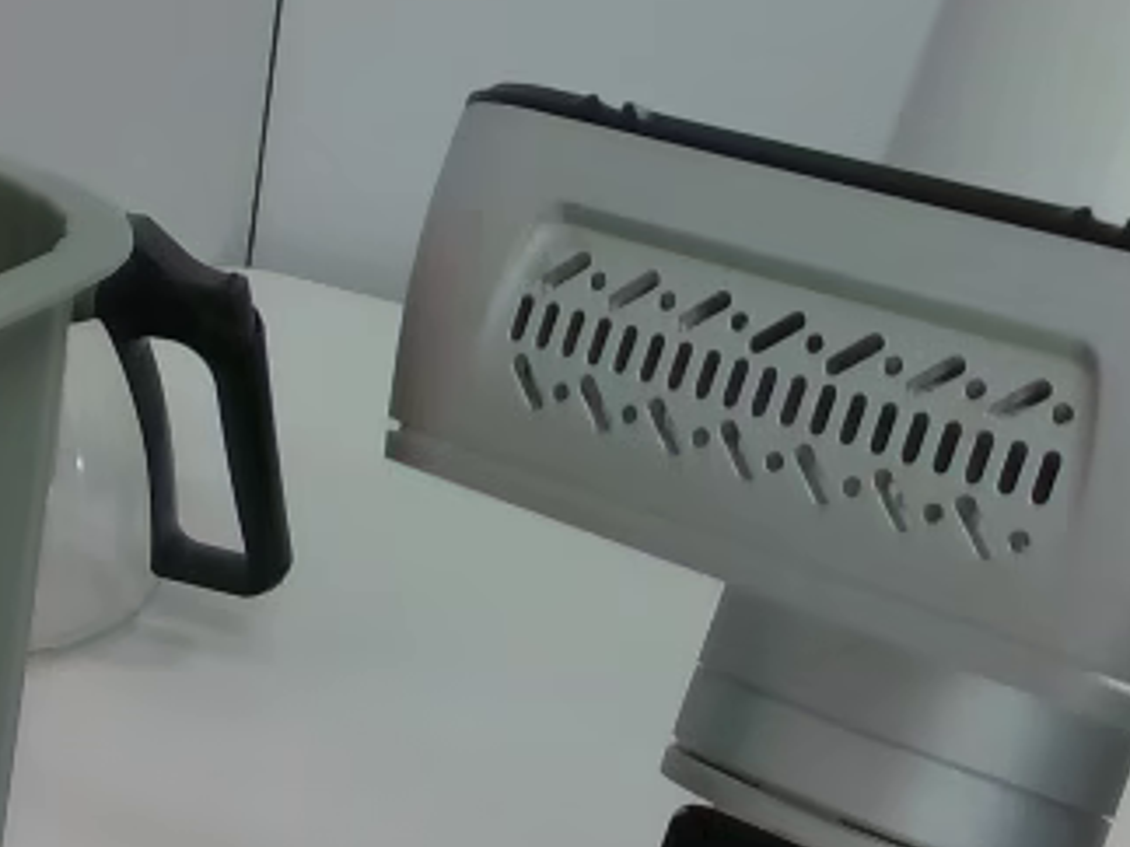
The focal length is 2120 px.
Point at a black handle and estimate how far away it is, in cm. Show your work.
Location: (162, 295)
Endpoints: (147, 217), (247, 593)
Size in the image = √((247 - 147)² + (593 - 217)²) = 389 px
Actual size ≈ 11.2 cm
Distance from the camera = focal length · actual size / size in the image = 2120 · 11.2 / 389 = 61.0 cm
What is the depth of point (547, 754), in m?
0.589
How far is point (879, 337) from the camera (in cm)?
24.6
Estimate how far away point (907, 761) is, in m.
0.257
